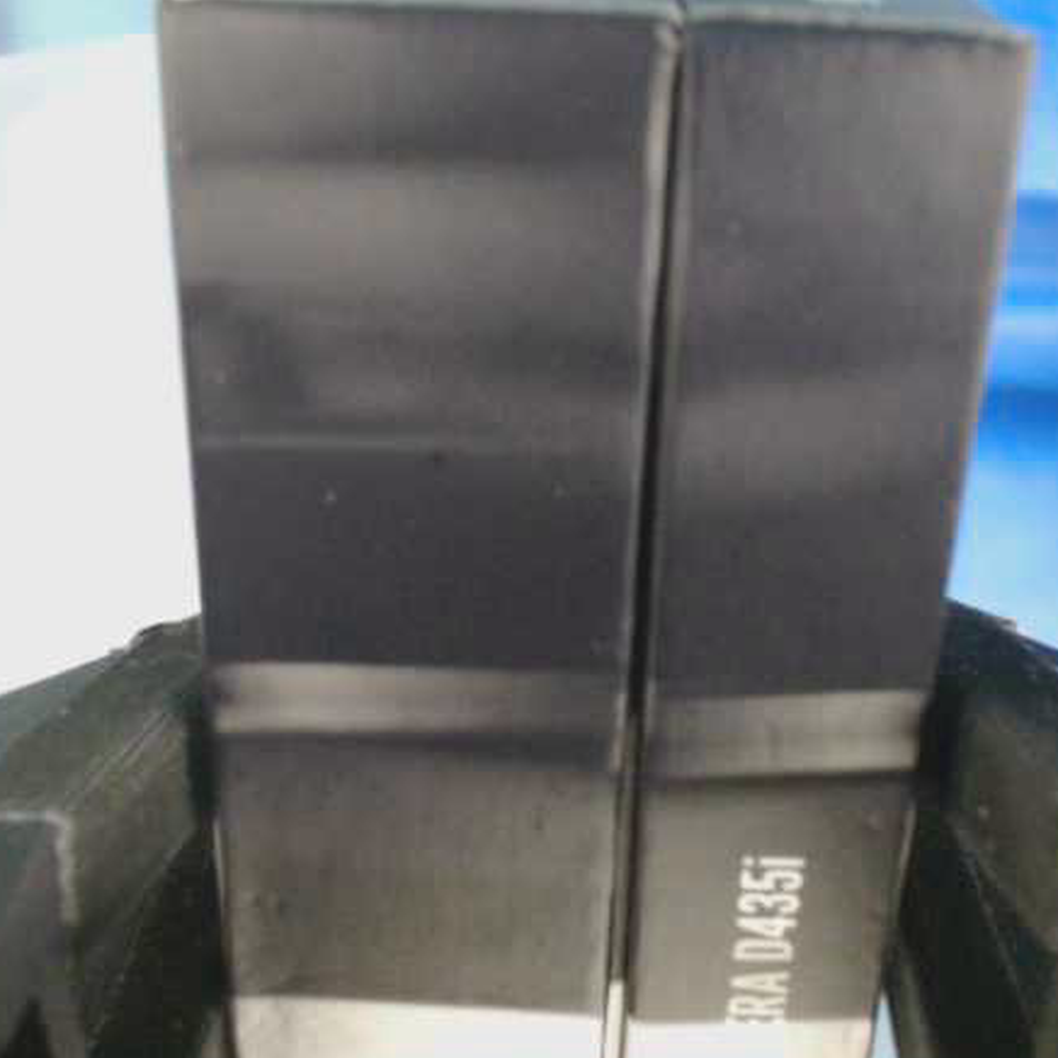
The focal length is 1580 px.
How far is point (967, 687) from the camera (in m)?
0.114
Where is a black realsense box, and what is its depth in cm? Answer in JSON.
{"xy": [421, 156], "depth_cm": 9.5}
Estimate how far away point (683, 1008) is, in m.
0.123
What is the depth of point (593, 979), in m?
0.122
